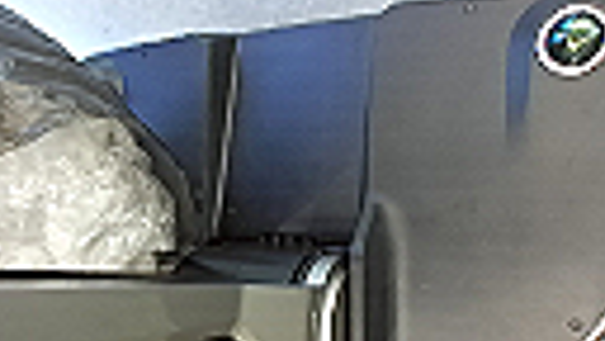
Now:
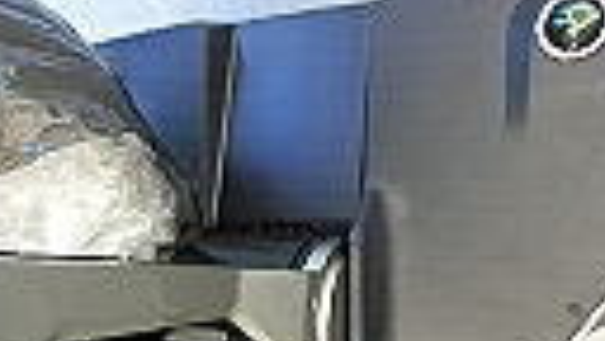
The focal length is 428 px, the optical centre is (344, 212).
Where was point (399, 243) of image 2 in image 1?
[400, 257]
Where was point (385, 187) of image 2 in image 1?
[386, 201]
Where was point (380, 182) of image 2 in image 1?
[381, 196]
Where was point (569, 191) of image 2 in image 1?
[570, 206]
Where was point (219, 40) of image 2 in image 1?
[224, 50]
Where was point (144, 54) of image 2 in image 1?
[146, 64]
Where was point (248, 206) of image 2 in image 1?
[248, 216]
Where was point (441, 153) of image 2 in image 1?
[442, 168]
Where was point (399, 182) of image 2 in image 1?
[400, 196]
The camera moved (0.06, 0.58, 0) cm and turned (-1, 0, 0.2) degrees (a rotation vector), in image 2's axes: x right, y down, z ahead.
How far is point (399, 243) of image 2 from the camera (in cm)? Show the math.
Match in image 1: (400, 257)
Lens distortion: small
Without the rotation = (400, 257) rotated by (1, 0, -0.2) degrees = (400, 249)
Shift in y = 249 - 243 = 6 px, too small to triangulate
Depth by eye ≈ 38.1 cm
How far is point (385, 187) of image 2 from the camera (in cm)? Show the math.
Match in image 1: (386, 201)
Lens distortion: small
Without the rotation = (386, 201) rotated by (1, 0, -0.2) degrees = (386, 193)
Shift in y = 193 - 187 = 6 px, too small to triangulate
Depth by eye ≈ 38.6 cm
